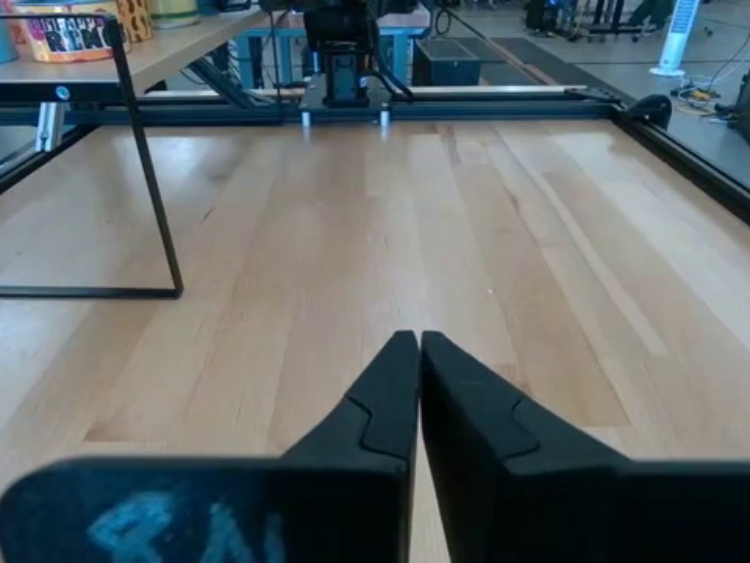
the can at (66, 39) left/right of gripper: Left.
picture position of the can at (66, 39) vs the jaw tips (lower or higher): Higher.
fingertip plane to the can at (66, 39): 25.2 centimeters.
